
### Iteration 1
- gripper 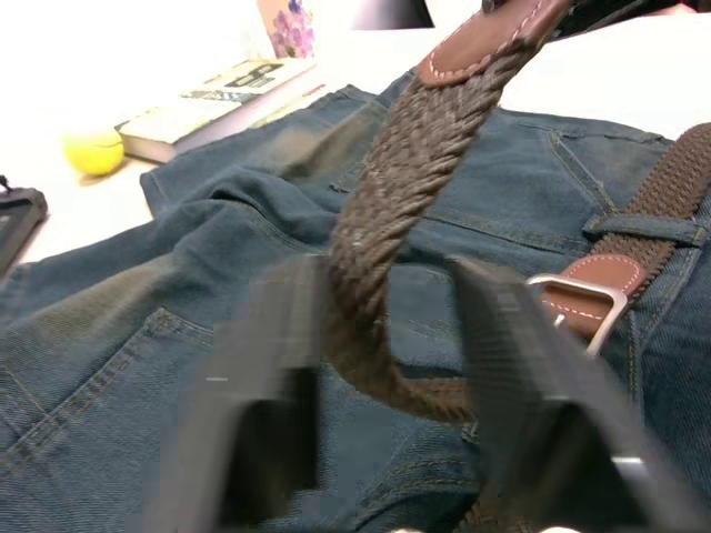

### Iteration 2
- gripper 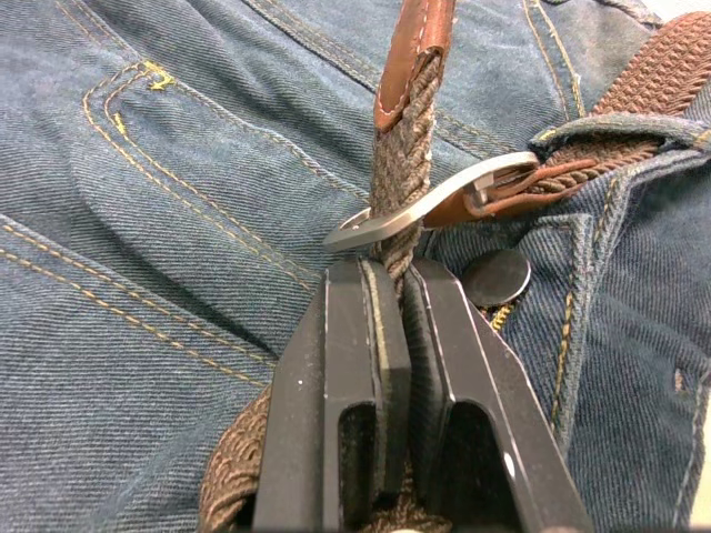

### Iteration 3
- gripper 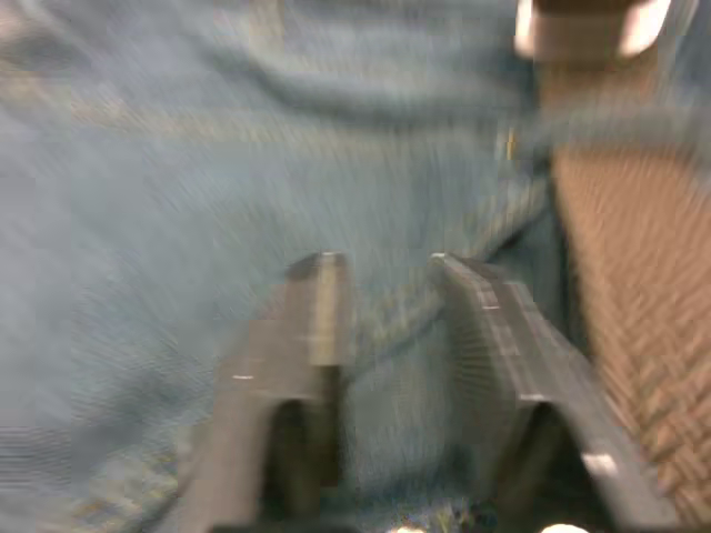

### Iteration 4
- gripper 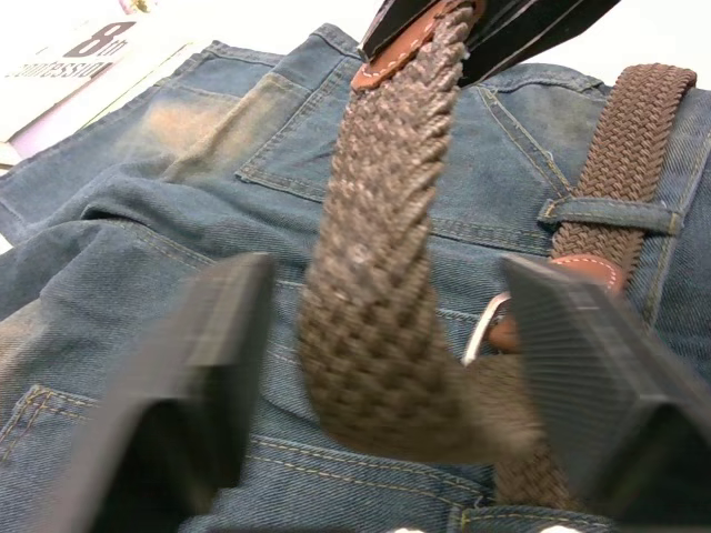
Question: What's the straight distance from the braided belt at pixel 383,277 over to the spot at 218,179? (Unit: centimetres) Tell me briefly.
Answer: approx 27.1 cm

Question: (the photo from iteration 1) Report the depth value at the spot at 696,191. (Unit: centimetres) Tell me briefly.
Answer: Roughly 23.8 cm.

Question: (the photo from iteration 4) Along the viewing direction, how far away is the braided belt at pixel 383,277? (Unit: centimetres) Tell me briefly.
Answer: Around 7.3 cm.

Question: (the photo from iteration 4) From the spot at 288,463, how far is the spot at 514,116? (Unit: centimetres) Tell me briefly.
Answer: roughly 26.2 cm

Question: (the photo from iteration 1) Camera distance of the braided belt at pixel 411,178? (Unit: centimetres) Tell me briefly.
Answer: Maybe 9.6 cm.

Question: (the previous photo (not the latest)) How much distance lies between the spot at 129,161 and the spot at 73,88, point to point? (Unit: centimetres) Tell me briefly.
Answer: About 5.2 cm.

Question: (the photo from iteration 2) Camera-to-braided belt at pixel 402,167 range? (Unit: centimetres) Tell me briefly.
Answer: Its depth is about 8.1 cm.

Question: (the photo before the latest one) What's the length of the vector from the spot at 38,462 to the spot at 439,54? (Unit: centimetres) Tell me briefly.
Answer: Straight line: 18.0 cm.

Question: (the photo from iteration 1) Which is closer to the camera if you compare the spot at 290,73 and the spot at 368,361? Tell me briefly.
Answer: It's the spot at 368,361.

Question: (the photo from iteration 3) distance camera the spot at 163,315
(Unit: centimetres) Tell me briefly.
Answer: 12.4 cm, roughly.

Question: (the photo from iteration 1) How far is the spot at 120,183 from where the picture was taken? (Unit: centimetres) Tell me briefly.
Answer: Roughly 50.9 cm from the viewpoint.

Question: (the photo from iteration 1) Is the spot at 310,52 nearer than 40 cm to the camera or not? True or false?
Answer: false

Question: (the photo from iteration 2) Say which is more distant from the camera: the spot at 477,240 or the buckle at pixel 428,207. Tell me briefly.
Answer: Farther: the spot at 477,240

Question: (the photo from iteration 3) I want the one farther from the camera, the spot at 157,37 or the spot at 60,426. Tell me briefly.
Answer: The spot at 157,37 is the more distant one.

